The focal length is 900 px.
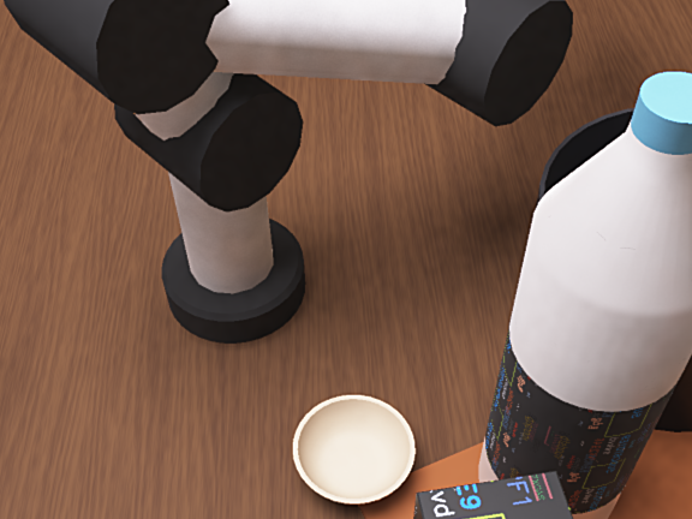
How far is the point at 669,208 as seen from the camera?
36.2 cm

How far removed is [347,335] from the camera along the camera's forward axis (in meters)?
0.66

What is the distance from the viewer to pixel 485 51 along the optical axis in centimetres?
51.8

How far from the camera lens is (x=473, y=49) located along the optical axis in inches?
20.57

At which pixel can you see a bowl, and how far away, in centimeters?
(353, 449), 59.3 centimeters

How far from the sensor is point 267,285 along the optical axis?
0.65m

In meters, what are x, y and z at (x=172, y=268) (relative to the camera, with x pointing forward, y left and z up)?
(0.660, 0.129, -0.007)

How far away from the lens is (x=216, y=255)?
61.3 centimetres

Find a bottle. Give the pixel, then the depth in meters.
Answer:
(613, 302), 0.380 meters

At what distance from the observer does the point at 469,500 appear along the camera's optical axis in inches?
15.23

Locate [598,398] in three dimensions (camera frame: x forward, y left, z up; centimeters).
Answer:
(43.0, -12.0, -6.6)

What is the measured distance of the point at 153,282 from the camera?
69.6cm
